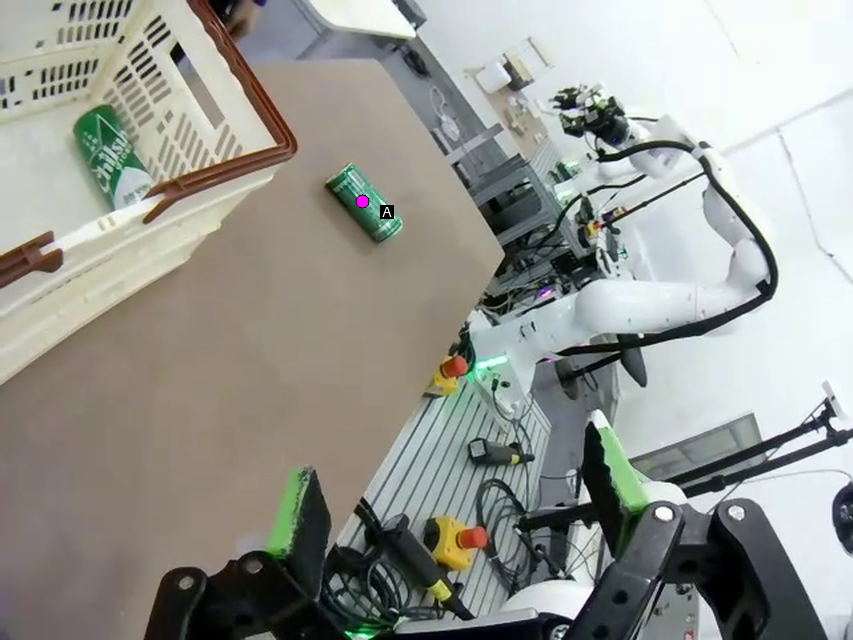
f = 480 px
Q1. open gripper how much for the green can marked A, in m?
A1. The green can marked A: about 0.053 m.

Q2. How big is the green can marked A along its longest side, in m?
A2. Around 0.130 m long.

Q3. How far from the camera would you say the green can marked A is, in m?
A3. 0.719 m from the camera.

